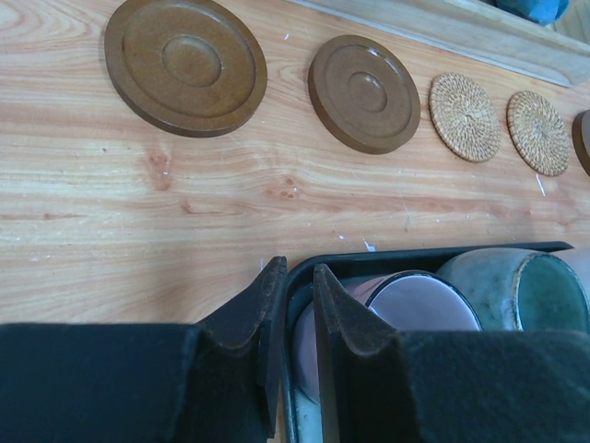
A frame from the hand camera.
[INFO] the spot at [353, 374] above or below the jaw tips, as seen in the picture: below
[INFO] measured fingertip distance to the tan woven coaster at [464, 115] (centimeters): 30.1
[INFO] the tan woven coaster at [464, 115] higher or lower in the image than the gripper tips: higher
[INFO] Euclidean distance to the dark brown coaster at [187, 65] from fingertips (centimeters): 18.2
